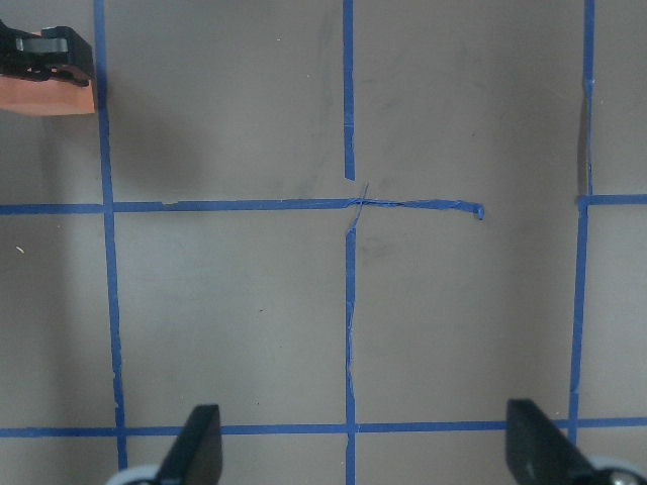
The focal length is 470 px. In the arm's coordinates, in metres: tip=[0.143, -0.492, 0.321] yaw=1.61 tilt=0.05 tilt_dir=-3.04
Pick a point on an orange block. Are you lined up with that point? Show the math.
Orange block: pixel (45, 98)
Going straight down, the gripper lands at: (339, 285)
Error right in the image ≈ -0.256 m
Error up in the image ≈ 0.177 m
Image right, in the arm's axes = (cos(yaw), sin(yaw)) = (cos(1.61), sin(1.61)) = (-0.039, 0.999)
Image up, in the arm's axes = (-sin(yaw), cos(yaw)) = (-0.999, -0.039)
Move = error right × image right + error up × image up = -0.256 × (-0.039, 0.999) + 0.177 × (-0.999, -0.039) = (-0.167, -0.263) m
Goal = tip + move = (0.143, -0.492) + (-0.167, -0.263) = (-0.024, -0.755) m
Length of the move = √((-0.167)² + (-0.263)²) = 0.312 m
Lined up (within 0.02 m)? 0.312 ≥ 0.02, so no
